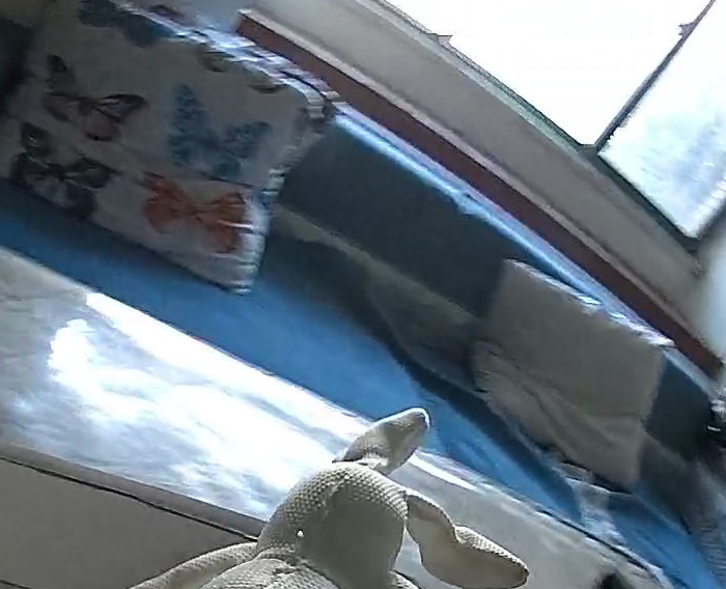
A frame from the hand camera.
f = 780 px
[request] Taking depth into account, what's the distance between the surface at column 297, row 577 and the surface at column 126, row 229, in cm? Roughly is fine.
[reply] 135
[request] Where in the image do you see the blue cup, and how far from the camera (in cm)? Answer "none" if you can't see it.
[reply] none
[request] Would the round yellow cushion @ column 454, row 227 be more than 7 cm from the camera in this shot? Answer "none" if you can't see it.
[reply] none
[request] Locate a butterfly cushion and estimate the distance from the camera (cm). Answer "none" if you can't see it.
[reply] column 148, row 169, 146 cm
